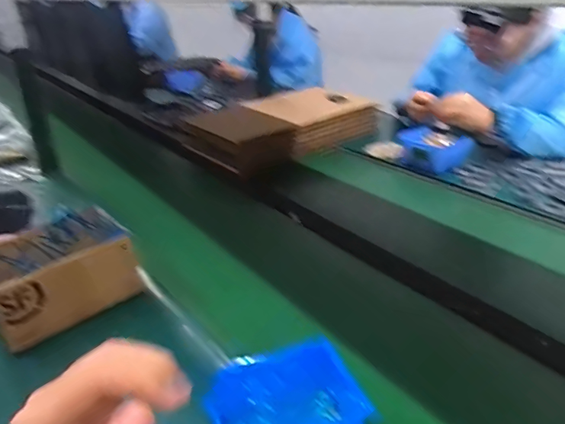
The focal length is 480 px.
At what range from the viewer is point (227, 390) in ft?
1.615

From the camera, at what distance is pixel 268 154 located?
1.279 m

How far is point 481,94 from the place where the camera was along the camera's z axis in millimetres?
1340

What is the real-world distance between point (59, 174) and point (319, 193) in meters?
0.686

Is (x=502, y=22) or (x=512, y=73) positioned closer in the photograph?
(x=502, y=22)

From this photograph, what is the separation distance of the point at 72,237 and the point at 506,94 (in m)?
1.116

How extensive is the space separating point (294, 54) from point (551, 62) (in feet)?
3.689

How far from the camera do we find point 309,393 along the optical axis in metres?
0.483

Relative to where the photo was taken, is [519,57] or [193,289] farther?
[519,57]

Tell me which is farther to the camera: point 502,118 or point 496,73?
point 496,73

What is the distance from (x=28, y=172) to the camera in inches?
47.75

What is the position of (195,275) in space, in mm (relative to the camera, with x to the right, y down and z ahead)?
(-168, 123, 928)

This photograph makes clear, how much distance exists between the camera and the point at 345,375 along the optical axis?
1.593ft

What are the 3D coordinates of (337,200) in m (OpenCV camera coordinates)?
(0.140, -0.030, 1.230)

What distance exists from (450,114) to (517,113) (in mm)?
160

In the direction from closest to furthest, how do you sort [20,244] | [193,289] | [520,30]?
[20,244]
[193,289]
[520,30]

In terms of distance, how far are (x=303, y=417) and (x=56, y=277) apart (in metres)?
0.382

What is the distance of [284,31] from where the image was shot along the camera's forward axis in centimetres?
196.6

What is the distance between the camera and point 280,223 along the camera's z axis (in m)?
0.929

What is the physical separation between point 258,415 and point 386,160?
2.678 ft

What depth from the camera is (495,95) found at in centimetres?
130.8

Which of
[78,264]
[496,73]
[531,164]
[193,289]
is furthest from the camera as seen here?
[496,73]

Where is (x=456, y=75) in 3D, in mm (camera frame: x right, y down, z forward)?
(490, -386, 1358)
